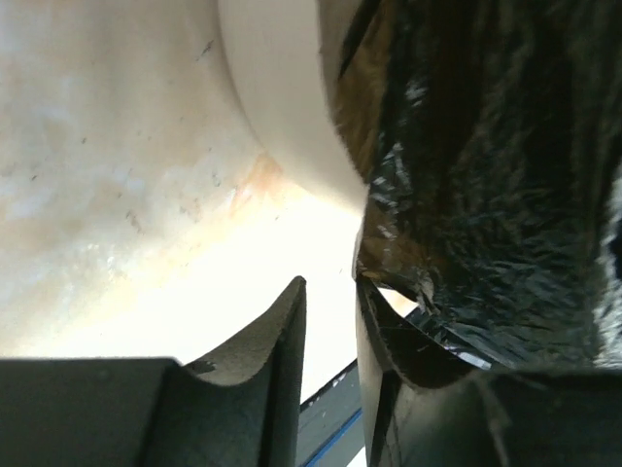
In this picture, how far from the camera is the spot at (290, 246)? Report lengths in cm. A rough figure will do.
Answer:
24 centimetres.
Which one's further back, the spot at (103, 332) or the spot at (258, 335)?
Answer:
The spot at (103, 332).
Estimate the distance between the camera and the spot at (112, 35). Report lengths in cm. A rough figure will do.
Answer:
13 centimetres.
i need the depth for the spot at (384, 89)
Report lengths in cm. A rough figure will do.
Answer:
9 centimetres.
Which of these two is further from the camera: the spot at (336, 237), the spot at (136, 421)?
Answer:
The spot at (336, 237).
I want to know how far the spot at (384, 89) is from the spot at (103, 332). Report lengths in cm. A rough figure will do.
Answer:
14 centimetres.
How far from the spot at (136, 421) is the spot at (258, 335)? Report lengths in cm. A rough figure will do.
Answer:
6 centimetres.
